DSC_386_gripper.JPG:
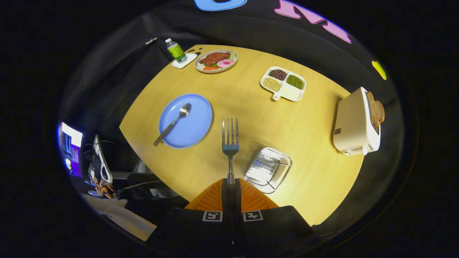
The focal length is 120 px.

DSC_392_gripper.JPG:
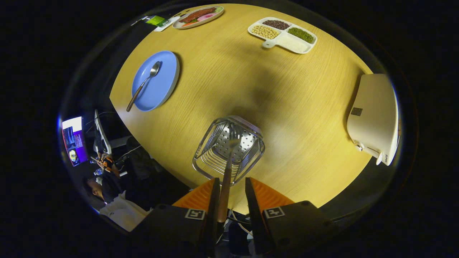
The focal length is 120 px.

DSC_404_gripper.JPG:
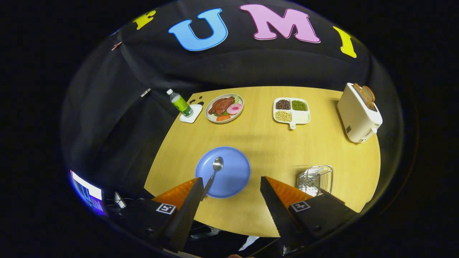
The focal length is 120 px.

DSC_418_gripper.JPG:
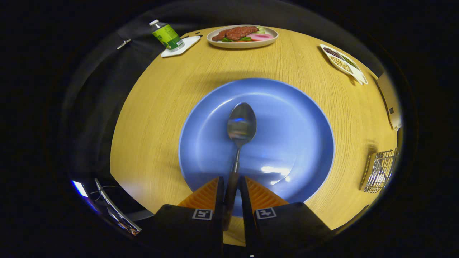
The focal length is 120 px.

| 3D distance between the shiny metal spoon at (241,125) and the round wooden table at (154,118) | 18.4 cm |
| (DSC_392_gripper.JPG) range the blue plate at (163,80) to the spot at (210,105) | 17.4 cm |
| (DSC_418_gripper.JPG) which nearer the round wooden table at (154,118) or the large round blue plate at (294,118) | the large round blue plate |
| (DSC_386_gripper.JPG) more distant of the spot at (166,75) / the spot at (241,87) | the spot at (166,75) |
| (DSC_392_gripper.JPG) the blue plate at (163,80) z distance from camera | 25.2 cm |
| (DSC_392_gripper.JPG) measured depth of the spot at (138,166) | 63.1 cm |
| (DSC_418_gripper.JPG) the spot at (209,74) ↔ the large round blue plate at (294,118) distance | 18.4 cm |
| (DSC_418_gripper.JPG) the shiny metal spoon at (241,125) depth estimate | 14.4 cm |
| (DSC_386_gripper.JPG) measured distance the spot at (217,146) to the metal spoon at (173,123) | 18.2 cm |
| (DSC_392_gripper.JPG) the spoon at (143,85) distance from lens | 26.4 cm |
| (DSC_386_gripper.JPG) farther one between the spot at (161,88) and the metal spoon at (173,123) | the spot at (161,88) |
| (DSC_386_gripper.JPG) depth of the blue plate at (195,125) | 36.5 cm |
